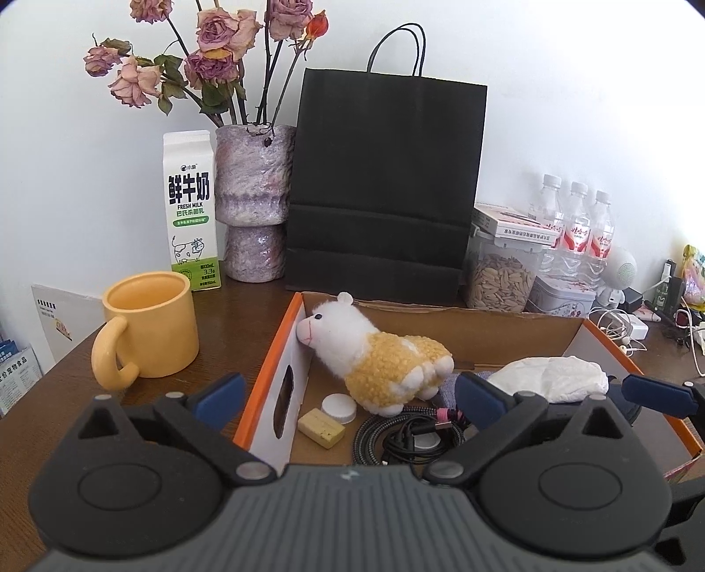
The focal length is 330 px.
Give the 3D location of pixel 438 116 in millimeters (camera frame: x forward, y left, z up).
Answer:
(374, -115, 232)

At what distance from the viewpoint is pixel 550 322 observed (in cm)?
31.3

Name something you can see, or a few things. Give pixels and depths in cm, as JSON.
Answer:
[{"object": "cardboard box", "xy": [463, 335], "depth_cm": 32.2}, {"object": "desk", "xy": [247, 299], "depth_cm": 44.3}]

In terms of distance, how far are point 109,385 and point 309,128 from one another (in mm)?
383

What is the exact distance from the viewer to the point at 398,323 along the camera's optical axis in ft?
1.047

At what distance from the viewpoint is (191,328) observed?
29.9cm

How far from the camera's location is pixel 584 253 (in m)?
0.480

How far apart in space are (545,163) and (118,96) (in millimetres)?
655

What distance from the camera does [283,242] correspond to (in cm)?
49.9

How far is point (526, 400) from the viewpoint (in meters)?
0.087

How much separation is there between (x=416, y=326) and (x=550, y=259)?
337 mm

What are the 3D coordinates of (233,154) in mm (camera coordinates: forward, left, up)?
(403, 161, 192)

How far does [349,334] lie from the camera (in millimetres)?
256

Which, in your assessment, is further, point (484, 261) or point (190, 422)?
point (484, 261)

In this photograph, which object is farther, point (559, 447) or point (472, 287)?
point (472, 287)

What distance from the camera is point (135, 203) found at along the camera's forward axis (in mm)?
571

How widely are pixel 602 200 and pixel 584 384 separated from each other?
461 mm
